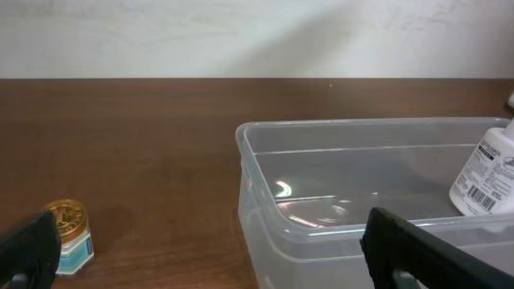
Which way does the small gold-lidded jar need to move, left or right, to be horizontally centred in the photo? Right
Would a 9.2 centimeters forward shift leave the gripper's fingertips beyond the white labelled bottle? No
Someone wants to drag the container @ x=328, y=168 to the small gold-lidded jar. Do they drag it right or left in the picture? Left
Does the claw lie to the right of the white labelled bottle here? No
